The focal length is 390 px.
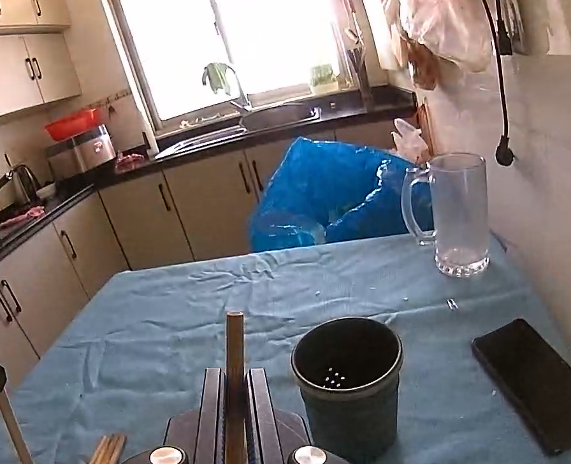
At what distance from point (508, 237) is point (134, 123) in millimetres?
1973

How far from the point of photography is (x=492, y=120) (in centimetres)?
71.1

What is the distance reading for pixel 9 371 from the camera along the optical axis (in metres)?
0.974

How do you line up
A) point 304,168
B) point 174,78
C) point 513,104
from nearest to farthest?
1. point 513,104
2. point 304,168
3. point 174,78

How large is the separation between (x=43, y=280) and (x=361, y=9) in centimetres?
178.6

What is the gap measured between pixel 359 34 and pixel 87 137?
1335 mm

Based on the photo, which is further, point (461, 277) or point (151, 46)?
point (151, 46)

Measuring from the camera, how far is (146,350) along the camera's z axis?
48.1 centimetres

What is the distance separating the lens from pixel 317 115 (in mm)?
1629

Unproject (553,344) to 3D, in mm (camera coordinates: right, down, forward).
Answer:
(292, 106, 333)

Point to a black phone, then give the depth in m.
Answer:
(538,391), 0.283 m

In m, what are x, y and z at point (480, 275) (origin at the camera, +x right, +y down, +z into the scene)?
(0.267, 0.050, 0.483)

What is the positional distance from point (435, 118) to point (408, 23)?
0.582 metres

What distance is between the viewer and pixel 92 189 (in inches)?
64.18

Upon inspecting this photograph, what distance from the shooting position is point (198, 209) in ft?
5.478

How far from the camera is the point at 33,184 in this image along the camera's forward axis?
1.669 metres

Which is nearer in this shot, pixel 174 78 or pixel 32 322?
pixel 32 322

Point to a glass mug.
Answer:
(457, 213)

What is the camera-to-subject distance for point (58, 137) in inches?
71.81
